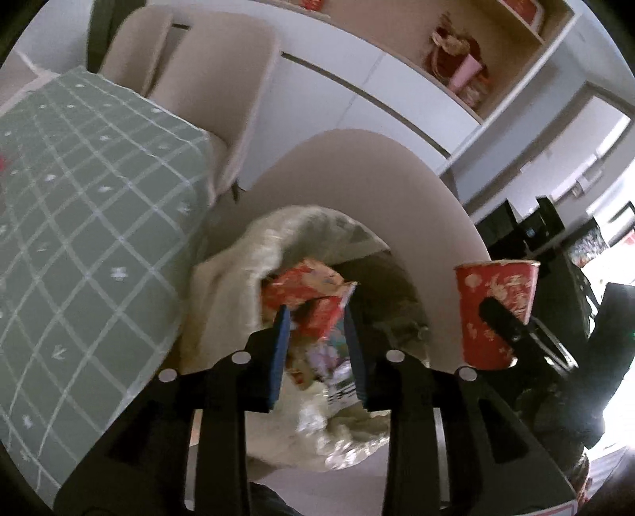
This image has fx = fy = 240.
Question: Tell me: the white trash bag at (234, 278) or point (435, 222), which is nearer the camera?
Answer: The white trash bag at (234, 278).

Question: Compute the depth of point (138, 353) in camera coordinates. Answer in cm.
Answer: Approximately 14.3 cm.

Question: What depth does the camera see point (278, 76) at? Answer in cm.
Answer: Approximately 73.7 cm.

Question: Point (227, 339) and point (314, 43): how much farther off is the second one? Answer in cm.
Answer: Approximately 47.4 cm.

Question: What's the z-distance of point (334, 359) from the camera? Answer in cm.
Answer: Approximately 18.7 cm.

